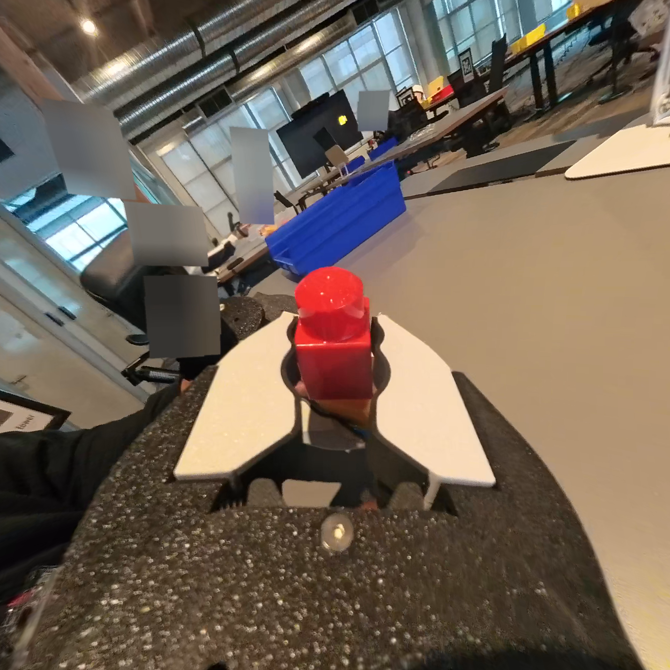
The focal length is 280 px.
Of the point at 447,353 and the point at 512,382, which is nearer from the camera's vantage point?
the point at 512,382

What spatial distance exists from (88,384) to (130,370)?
263.3cm

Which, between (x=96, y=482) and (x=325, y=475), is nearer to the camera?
(x=325, y=475)

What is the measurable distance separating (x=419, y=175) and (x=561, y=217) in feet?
2.050

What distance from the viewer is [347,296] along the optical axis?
104 mm

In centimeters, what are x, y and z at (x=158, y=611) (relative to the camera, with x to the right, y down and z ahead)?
(-2.5, 3.9, 4.0)

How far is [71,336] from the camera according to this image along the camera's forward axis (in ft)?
8.428

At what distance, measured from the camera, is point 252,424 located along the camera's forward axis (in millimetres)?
72

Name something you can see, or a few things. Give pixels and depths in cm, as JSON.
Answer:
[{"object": "red block", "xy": [333, 359], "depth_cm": 11.4}, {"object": "yellow block", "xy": [348, 409], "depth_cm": 14.8}, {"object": "blue bin", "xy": [337, 224], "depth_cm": 56.0}]

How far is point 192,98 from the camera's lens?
4266 mm

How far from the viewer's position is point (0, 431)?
63.7 centimetres

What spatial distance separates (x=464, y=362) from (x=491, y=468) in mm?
170

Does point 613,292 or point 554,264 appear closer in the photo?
point 613,292

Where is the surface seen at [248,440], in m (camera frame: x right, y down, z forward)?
(-0.021, 0.025, 0.068)

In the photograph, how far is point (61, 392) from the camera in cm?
221.4

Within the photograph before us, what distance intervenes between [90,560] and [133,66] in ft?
16.956

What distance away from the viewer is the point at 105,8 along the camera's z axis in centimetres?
282.0

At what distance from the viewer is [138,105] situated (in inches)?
152.24
